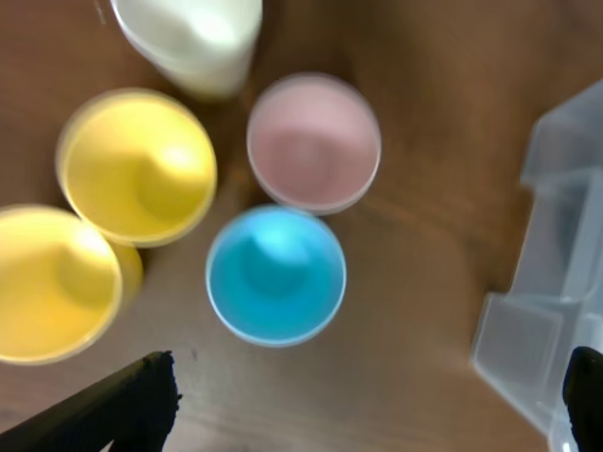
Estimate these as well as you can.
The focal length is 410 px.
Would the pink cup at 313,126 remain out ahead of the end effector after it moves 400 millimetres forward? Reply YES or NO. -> NO
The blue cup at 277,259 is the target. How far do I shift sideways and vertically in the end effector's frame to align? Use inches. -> The sideways and vertical offset from the gripper's axis to the blue cup at 277,259 is 2.5 inches to the left and 3.3 inches down.
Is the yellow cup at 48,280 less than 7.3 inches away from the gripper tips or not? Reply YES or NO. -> NO
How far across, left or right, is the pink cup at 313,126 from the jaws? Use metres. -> 0.035 metres to the left, approximately.
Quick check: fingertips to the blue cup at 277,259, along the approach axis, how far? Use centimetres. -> It's 19.2 centimetres.
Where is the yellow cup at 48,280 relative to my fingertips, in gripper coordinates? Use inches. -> Go 7.7 inches to the left, 2.7 inches down and 5.5 inches forward.
